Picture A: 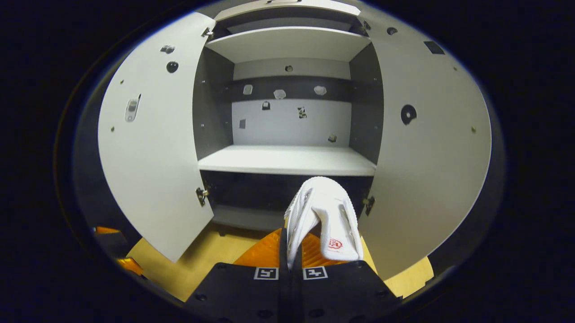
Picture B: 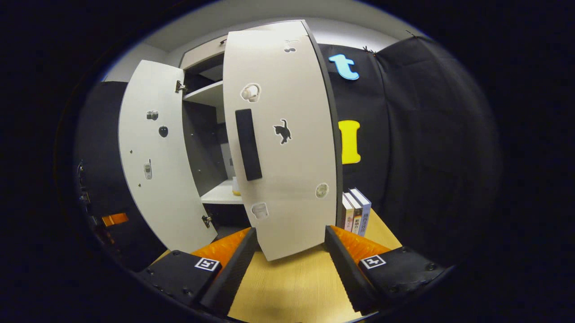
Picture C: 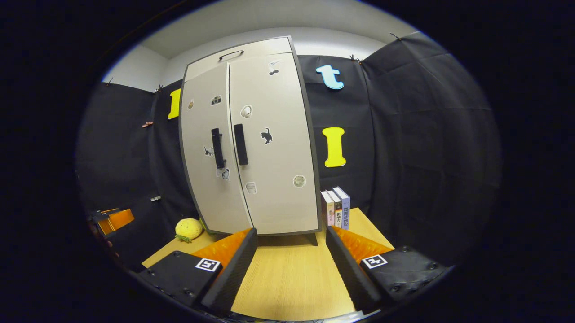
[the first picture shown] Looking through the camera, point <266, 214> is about 42.9 cm away.
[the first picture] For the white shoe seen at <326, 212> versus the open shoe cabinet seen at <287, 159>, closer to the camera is the white shoe.
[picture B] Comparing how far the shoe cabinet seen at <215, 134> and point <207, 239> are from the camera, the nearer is point <207, 239>.
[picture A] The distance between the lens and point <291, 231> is 11.9 cm.
